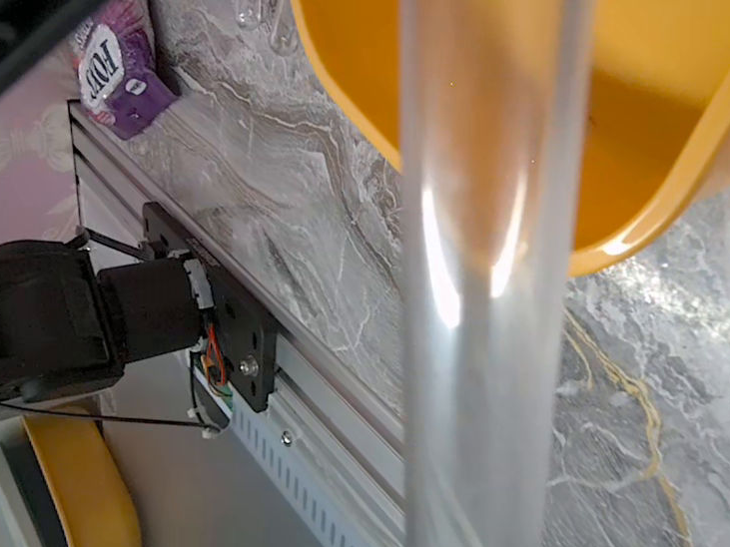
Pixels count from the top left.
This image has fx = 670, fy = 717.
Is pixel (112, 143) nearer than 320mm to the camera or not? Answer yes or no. no
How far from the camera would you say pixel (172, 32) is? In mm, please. 486mm
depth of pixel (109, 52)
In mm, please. 507mm
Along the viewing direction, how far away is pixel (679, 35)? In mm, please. 185mm
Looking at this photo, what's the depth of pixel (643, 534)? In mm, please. 225mm
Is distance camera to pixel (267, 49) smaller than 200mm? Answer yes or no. no
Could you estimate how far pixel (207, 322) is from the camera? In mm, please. 492mm
